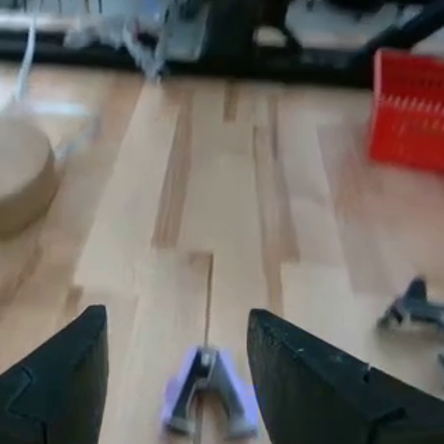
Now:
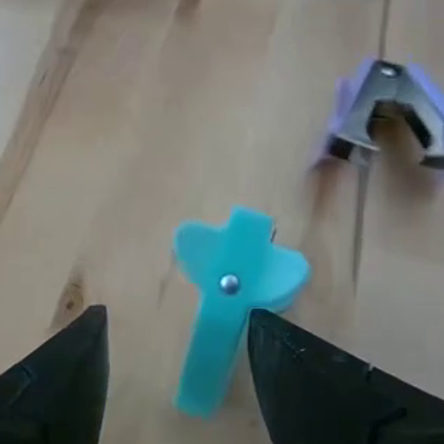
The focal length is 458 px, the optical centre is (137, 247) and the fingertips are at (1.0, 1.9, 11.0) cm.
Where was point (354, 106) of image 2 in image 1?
[181, 394]
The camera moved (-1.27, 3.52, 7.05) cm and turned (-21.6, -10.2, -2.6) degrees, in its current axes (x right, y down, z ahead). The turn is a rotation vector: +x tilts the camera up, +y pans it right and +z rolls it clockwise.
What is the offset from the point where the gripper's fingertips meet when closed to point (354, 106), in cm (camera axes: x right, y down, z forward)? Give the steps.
Match in image 1: (181, 394)
Lens distortion: small
Corrected for the turn = (181, 394) rotated by (21.6, 10.2, 2.6) degrees = (260, 222)
Parallax in y = 222 - 106 = 116 px
Pixels from centre = 222 - 247 = -25 px
Depth = (focal length · move down - pixels from centre · move ahead) / parallax = (458 · 3.52 - (-25) · 7.05) / 116 = (1612.16 - (-176.25)) / 116 = 1788.41 / 116 = 15.4 cm
Right of the camera = (x - centre x) · depth / focal length = (354 - 137) · 15.4 / 458 = 7.3 cm
Down from the camera = (y - centre y) · depth / focal length = (106 - 247) · 15.4 / 458 = -4.7 cm
Offset = (right, down, depth) - fingertips = (7.3, -4.7, 15.4) - (1.0, 1.9, 11.0) = (6.3, -6.6, 4.4) cm
Between the fingers? no
